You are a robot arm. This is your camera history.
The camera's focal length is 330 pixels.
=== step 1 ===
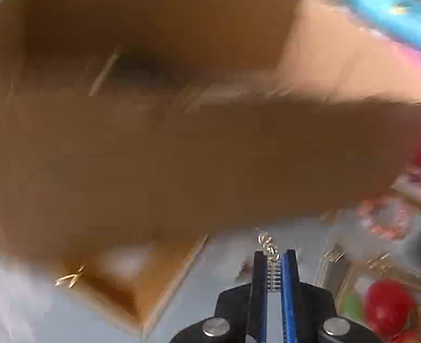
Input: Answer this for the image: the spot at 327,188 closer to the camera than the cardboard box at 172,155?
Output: No
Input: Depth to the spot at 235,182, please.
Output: 16.1 cm
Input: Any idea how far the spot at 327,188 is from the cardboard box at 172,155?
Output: 11.7 cm
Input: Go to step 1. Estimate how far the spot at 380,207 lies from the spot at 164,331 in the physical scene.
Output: 20.6 cm
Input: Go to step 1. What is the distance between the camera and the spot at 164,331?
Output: 15.8 cm
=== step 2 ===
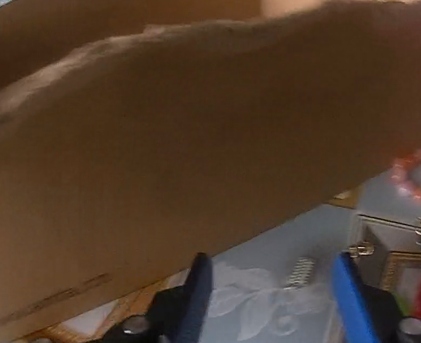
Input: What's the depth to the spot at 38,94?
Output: 7.4 cm
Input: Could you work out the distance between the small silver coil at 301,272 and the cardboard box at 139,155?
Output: 9.3 cm
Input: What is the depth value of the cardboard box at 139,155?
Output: 10.1 cm
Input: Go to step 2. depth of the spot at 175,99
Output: 9.3 cm
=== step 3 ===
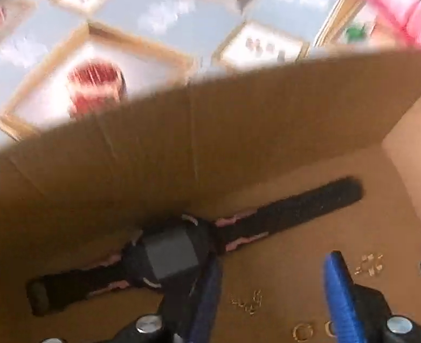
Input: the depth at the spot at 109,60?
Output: 26.7 cm
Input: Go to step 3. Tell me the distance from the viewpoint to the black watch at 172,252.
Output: 18.5 cm
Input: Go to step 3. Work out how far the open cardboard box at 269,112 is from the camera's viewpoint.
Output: 14.7 cm
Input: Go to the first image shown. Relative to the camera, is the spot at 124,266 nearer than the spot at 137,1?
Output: Yes
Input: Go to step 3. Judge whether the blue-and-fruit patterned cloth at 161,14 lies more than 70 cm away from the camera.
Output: No
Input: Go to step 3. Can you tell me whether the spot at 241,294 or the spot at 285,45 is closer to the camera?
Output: The spot at 241,294
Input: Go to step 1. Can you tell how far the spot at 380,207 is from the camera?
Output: 25.7 cm
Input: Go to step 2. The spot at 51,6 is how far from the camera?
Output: 23.1 cm
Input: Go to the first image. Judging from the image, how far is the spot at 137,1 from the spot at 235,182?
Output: 21.6 cm
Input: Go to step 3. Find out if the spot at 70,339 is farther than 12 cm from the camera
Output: Yes
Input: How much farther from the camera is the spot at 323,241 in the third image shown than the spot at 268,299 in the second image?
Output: 6.5 cm
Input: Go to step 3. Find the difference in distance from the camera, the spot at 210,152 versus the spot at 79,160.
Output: 3.3 cm
